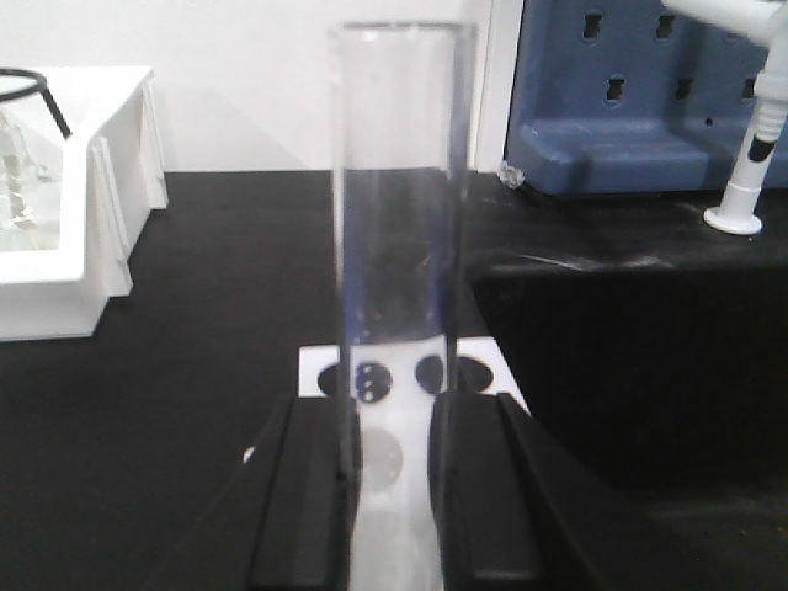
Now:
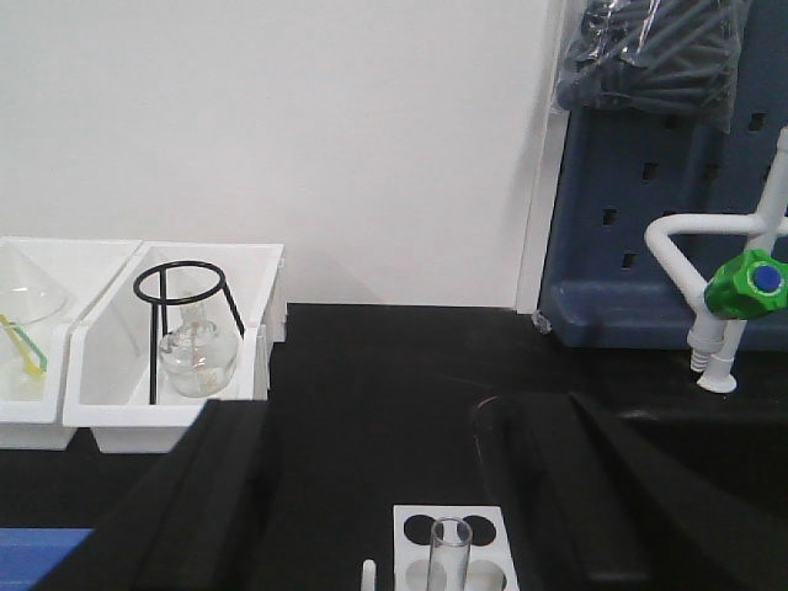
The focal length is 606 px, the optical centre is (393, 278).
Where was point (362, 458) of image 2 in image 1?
[274, 331]
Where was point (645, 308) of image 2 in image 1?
[642, 143]
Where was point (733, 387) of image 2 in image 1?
[758, 228]
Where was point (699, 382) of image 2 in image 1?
[716, 224]
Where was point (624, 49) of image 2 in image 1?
out of view
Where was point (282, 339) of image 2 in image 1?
[163, 204]
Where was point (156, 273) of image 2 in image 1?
out of view
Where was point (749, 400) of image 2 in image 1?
[783, 242]
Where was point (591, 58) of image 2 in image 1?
out of view
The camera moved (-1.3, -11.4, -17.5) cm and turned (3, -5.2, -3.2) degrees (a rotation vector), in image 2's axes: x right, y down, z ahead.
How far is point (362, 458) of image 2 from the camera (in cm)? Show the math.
Match in image 1: (274, 331)
Lens distortion: small
With the camera's turn undone = (274, 331) rotated by (-3, 5.2, 3.2) degrees = (326, 357)
Shift in y = 357 − 458 = -101 px
Pixels from centre = 357 − 278 = 79 px
Depth = (focal length × move down − pixels from centre × move ahead) ÷ shift = (606 × (-11.4) − 79 × (-17.5)) ÷ (-101) = (-6908.4 − (-1382.5)) ÷ (-101) = -5525.9 ÷ (-101) = 54.7 cm
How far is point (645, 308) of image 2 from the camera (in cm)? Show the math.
Match in image 1: (642, 143)
Lens distortion: small
With the camera's turn undone = (642, 143) rotated by (-3, 5.2, 3.2) degrees = (713, 187)
Shift in y = 187 − 308 = -121 px
Pixels from centre = 187 − 278 = -91 px
Depth = (focal length × move down − pixels from centre × move ahead) ÷ shift = (606 × (-11.4) − (-91) × (-17.5)) ÷ (-121) = (-6908.4 − 1592.5) ÷ (-121) = -8500.9 ÷ (-121) = 70.3 cm
